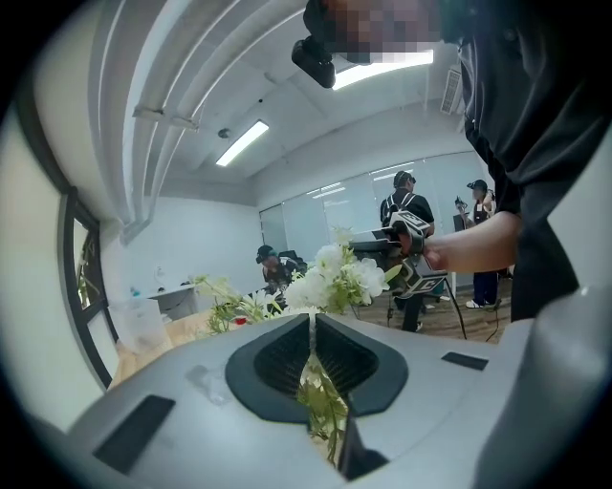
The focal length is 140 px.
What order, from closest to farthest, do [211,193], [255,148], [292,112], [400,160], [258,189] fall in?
[292,112] < [400,160] < [255,148] < [211,193] < [258,189]

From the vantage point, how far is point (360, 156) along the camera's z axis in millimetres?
2445

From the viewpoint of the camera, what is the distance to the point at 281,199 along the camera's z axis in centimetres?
330.7

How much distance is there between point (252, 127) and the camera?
159.6 cm

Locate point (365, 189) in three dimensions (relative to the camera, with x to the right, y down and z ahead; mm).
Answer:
(1095, -1037, 2566)

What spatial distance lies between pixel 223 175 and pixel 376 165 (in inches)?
134.76

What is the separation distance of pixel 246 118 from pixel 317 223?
2357mm

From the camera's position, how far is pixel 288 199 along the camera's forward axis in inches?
128.46

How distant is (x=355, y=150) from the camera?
2454 millimetres

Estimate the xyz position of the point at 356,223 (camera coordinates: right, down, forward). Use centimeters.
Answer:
(93.2, -40.3, 273.0)

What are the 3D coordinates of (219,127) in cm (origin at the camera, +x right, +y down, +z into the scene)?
(-138.9, -182.0, 168.1)

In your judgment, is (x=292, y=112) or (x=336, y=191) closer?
(x=292, y=112)

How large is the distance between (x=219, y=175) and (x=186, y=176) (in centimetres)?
76.2

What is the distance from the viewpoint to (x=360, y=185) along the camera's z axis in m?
2.597

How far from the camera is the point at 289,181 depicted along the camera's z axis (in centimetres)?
313.7

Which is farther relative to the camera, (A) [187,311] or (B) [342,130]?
(B) [342,130]

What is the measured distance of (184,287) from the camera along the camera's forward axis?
6.713 ft

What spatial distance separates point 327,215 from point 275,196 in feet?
4.484

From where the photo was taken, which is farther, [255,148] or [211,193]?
[211,193]

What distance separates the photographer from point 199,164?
7.483 feet

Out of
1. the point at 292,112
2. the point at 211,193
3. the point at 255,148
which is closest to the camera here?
the point at 292,112

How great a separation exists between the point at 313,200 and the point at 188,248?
8.952ft

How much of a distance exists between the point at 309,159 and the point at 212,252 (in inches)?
112.82
